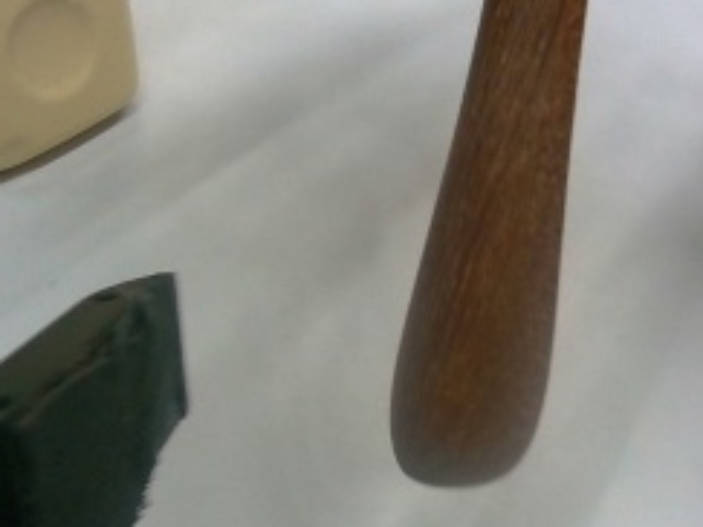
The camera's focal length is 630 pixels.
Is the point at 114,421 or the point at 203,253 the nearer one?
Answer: The point at 114,421.
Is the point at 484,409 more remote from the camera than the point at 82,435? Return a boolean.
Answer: True
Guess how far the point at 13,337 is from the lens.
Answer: 188 millimetres.
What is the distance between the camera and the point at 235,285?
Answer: 209 millimetres.
